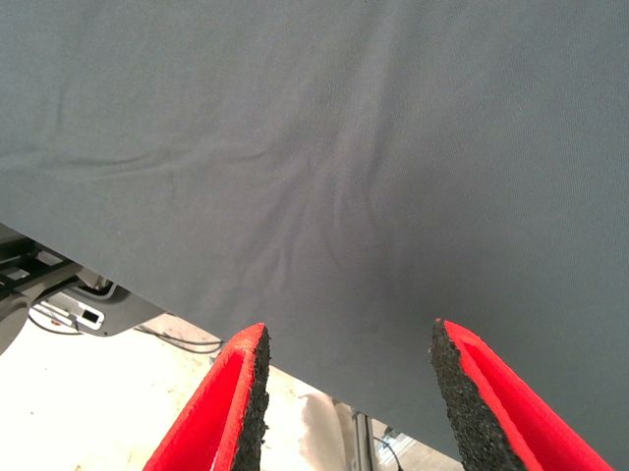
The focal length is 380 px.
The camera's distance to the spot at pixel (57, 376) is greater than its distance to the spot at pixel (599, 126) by 117 centimeters.
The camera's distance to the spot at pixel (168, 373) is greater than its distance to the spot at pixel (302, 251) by 112 centimeters.
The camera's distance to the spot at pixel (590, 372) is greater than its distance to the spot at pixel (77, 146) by 6 centimeters.
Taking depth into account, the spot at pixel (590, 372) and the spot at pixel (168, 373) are 138 centimeters apart.
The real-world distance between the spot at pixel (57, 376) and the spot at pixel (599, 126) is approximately 172 centimeters.
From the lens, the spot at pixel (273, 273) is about 26 centimeters away.
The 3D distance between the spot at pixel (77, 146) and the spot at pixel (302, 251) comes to 15 centimeters.
